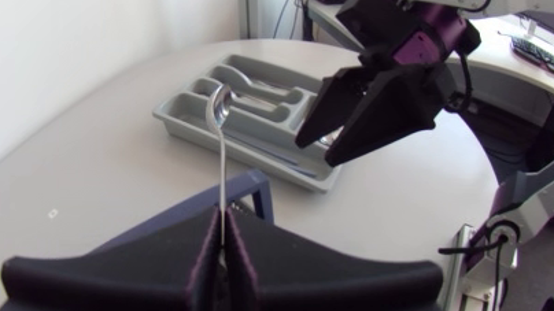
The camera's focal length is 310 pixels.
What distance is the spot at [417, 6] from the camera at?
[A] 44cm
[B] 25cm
[B] 25cm
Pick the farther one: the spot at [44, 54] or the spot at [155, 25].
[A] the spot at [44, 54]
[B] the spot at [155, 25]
[B] the spot at [155, 25]
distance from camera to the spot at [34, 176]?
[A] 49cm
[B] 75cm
[A] 49cm
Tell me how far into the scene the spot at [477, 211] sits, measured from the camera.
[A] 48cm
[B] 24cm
[A] 48cm
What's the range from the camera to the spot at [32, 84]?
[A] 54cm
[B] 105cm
[A] 54cm
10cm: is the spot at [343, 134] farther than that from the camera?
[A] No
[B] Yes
[B] Yes
